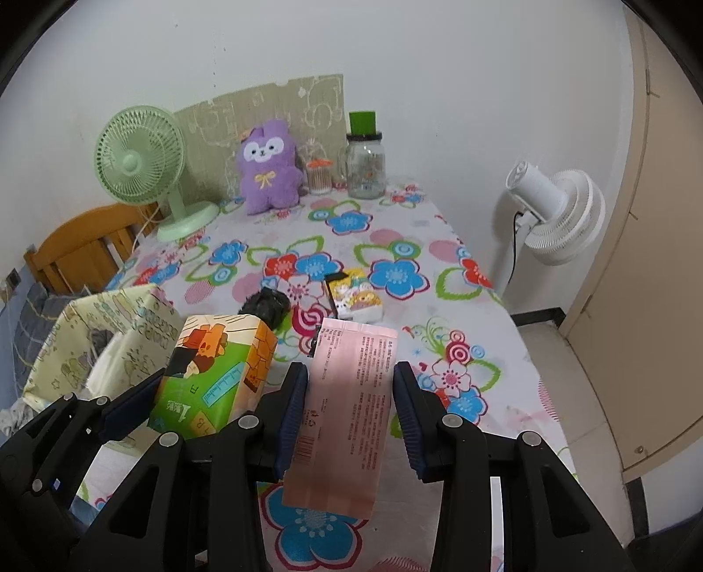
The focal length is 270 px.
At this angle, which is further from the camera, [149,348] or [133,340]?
[149,348]

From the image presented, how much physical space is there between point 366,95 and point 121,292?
2.024 ft

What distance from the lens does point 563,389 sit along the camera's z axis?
0.88 m

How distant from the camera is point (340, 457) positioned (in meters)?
0.10

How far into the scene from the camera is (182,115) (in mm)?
459

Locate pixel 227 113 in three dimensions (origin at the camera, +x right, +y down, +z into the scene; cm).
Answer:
(-29.2, -45.1, 48.5)

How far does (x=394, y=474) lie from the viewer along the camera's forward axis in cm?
17.8

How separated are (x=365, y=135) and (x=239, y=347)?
18.92 inches

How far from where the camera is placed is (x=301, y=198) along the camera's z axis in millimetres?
572

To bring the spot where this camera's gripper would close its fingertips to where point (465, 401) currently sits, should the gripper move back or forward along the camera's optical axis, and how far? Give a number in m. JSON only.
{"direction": "forward", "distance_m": 0.087}

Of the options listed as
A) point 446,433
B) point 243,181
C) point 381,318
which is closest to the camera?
point 446,433

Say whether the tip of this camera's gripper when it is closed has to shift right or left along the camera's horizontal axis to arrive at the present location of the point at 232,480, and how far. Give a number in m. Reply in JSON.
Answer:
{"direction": "left", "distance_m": 0.030}

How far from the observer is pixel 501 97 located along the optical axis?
0.47m

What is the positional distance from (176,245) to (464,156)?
0.74 metres

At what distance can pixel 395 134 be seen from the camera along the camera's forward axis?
1.860 ft

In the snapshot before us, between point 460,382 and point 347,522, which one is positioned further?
point 460,382

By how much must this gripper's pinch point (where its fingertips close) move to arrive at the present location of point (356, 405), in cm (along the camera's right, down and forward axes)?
(0.2, 0.9, -1.7)

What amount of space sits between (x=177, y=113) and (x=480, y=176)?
32.64 inches

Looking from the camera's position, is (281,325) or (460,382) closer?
(460,382)

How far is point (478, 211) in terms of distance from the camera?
2.356ft

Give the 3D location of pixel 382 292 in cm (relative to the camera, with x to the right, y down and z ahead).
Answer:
(4.1, -1.0, 32.9)

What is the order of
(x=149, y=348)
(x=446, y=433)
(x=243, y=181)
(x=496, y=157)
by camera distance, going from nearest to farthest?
(x=446, y=433) < (x=149, y=348) < (x=243, y=181) < (x=496, y=157)

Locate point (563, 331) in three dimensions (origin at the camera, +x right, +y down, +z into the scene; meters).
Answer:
(1.097, 0.152, 1.057)

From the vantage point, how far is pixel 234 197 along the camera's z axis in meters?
0.64

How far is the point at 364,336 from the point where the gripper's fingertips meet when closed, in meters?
0.02

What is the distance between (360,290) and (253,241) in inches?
10.12

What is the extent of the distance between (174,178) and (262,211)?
209 mm
